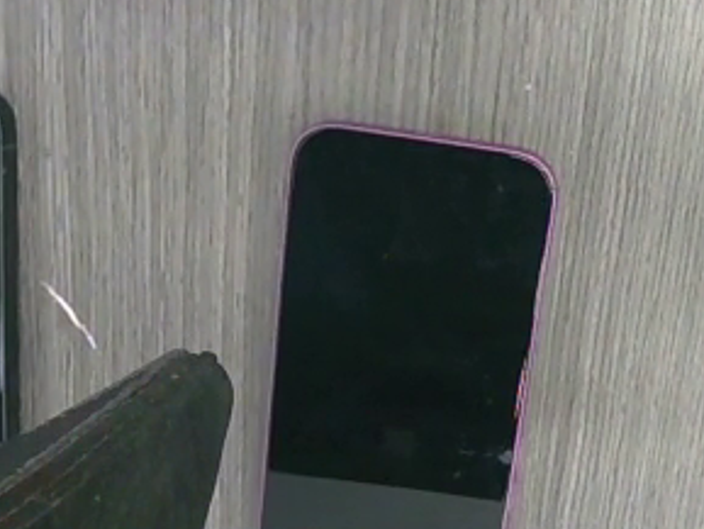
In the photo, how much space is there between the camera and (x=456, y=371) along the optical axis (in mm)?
259

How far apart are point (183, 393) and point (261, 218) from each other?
5.38 inches

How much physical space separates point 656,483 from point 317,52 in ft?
0.50

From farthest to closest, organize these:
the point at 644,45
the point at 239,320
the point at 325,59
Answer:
the point at 239,320, the point at 325,59, the point at 644,45

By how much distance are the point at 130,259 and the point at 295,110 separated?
0.07 metres

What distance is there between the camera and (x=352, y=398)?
269 millimetres

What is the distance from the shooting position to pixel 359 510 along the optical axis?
0.28 metres

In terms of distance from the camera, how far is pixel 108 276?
285 millimetres

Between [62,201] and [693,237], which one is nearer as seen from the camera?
[693,237]

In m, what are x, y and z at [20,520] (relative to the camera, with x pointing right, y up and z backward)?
(-0.030, -0.023, -0.093)

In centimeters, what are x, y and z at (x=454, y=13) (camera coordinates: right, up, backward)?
(2.6, 6.4, -24.2)

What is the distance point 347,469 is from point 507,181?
0.09 meters

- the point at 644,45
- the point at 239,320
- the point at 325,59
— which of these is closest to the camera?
the point at 644,45

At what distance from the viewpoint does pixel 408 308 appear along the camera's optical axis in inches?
10.17

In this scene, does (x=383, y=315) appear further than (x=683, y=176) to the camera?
Yes

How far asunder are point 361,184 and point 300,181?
0.02 metres

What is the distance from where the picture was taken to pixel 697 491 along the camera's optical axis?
0.26 m

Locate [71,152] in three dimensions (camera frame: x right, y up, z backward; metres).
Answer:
(-0.075, 0.031, -0.277)

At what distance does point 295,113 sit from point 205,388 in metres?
0.13

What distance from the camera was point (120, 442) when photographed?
0.12 meters

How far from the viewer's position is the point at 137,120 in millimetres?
270

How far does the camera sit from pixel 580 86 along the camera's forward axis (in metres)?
0.24
